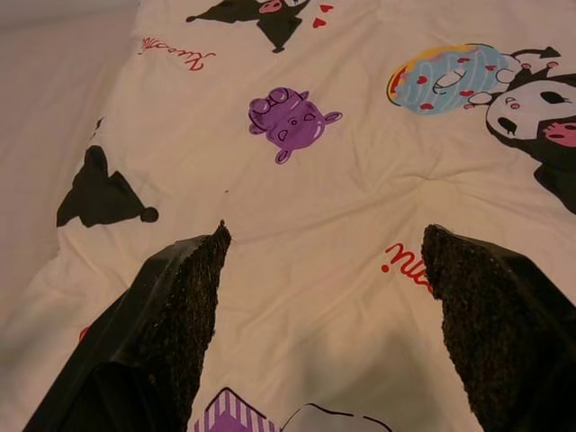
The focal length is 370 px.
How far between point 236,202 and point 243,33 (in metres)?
0.314

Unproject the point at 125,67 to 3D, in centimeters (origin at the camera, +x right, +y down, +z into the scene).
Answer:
(-25.2, -22.6, 56.7)

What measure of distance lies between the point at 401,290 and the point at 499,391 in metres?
0.246

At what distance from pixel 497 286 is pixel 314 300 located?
0.820ft

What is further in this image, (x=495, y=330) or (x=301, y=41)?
(x=301, y=41)

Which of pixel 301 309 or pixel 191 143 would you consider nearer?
pixel 301 309

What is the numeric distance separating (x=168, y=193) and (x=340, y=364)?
254mm

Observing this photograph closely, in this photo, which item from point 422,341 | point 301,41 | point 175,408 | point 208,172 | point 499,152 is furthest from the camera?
point 301,41

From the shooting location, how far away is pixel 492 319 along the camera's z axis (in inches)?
2.93

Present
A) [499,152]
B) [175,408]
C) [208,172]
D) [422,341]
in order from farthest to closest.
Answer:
1. [208,172]
2. [499,152]
3. [422,341]
4. [175,408]

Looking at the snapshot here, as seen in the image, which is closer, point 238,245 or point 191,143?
point 238,245

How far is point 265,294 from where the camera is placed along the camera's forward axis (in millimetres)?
325

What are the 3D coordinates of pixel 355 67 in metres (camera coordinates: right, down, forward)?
(0.088, -0.188, 0.473)

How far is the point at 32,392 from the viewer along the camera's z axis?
304 millimetres

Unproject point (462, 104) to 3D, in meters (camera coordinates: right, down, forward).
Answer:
(0.191, -0.118, 0.398)

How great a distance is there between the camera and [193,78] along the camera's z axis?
0.516 metres

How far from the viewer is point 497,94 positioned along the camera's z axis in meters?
0.395

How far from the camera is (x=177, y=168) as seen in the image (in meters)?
0.426

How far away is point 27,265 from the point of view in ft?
1.462

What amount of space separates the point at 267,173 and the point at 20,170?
1.342 feet

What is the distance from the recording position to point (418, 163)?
0.372 meters

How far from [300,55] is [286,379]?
412 millimetres

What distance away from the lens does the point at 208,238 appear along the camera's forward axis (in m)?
0.098
